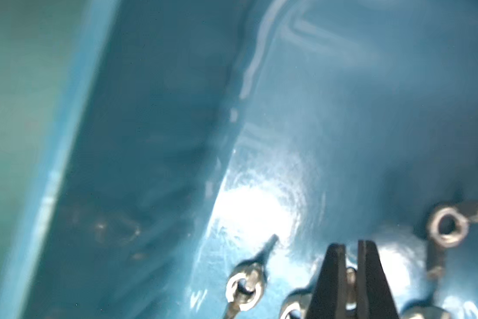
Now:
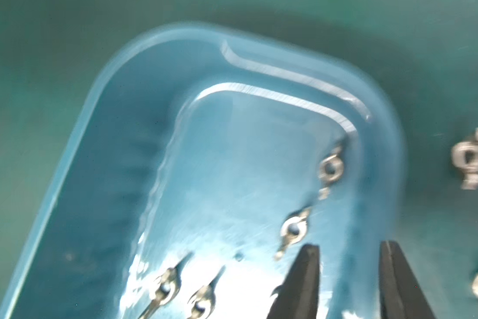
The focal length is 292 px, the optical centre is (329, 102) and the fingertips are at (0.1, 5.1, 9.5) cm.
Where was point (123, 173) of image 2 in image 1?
[180, 113]
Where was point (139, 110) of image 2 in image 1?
out of view
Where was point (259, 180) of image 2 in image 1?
[394, 141]
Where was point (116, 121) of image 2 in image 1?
[171, 12]
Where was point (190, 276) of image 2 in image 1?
[281, 274]
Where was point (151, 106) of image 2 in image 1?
out of view
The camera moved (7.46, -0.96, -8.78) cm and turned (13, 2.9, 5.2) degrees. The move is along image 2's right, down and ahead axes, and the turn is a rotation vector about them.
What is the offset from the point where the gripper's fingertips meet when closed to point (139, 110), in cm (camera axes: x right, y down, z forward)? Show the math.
Same point in image 1: out of view, so can't triangulate
Estimated depth ≈ 18.1 cm
Right of the camera = (x - centre x) × depth / focal length = (139 - 329) × 18.1 / 292 = -11.8 cm
Down from the camera = (y - centre y) × depth / focal length = (110 - 102) × 18.1 / 292 = 0.5 cm
Offset = (right, down, depth) - fingertips = (-11.8, 0.5, 18.1) - (0.1, 5.1, 9.5) = (-11.9, -4.6, 8.6) cm
If I closed now, would that point be between the fingertips? no
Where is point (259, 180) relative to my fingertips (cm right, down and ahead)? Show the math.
Same point in image 1: (394, 141)
Lens distortion: small
With the camera's turn undone = (394, 141) rotated by (-13, -2.9, -5.2) degrees = (388, 205)
Shift in x = 388 - 259 = 129 px
Pixels from centre = 388 - 329 = 59 px
Depth = (focal length × move right - pixels from centre × move ahead) / shift = (292 × 7.46 - 59 × (-8.78)) / 129 = (2178.32 - (-518.02)) / 129 = 2696.34 / 129 = 20.9 cm
Right of the camera ≈ -5.0 cm
Down from the camera ≈ 5.2 cm
Offset = (right, down, depth) - fingertips = (-5.0, 5.2, 20.9) - (0.1, 5.1, 9.5) = (-5.1, 0.1, 11.4) cm
If I closed now, would that point be between the fingertips? no
